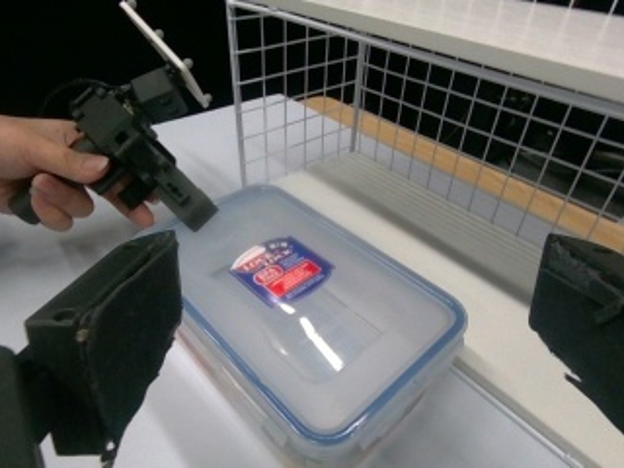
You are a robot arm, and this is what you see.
What is the distance between the camera and the spot at <2, 252> in m?
About 0.364 m

How far does the camera sit from the lid @ <311, 293> in m?
About 0.243 m

The spot at <199, 385> — depth in m?
About 0.270 m

What's the depth to the spot at <49, 285> in m?
About 0.334 m

